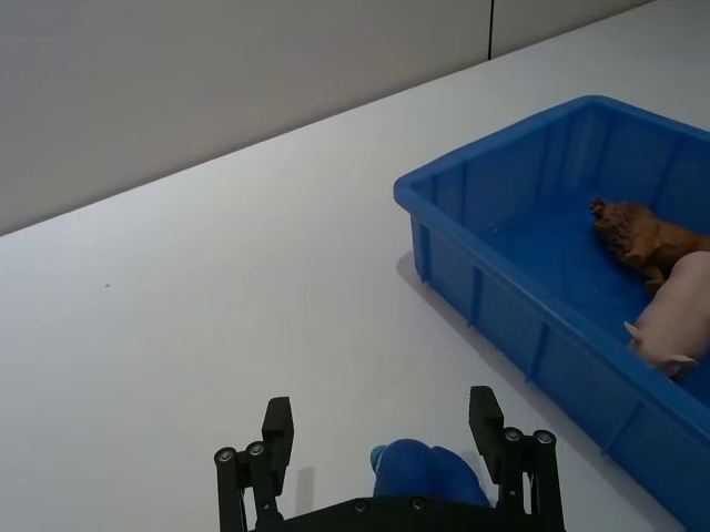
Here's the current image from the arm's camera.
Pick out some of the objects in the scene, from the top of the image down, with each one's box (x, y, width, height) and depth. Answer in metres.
1. blue plastic bin: [395, 96, 315, 435]; 0.315 m
2. brown lion figurine: [590, 198, 120, 95]; 0.247 m
3. pink pig figurine: [625, 252, 85, 125]; 0.191 m

